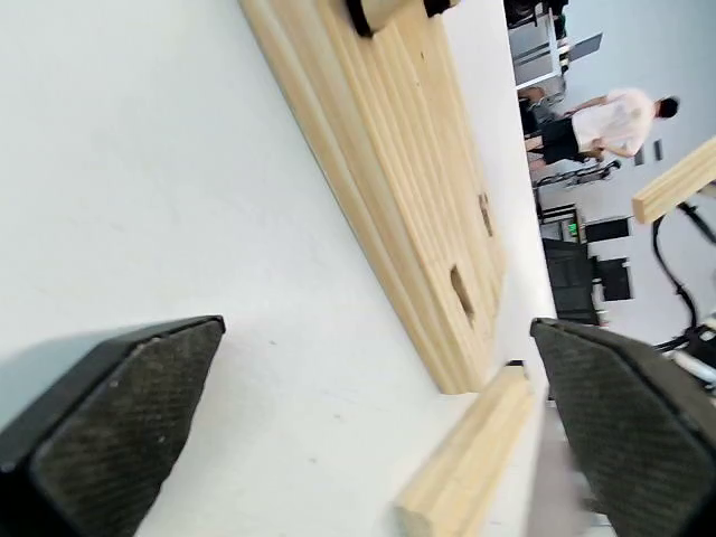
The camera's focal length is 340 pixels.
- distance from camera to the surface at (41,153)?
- 6.9 cm
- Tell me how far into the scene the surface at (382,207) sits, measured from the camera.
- 14.7 cm
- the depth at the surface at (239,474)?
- 9.8 cm
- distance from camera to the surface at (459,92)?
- 23.2 cm
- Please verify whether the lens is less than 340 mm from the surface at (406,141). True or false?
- True
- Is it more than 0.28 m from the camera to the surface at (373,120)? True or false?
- False
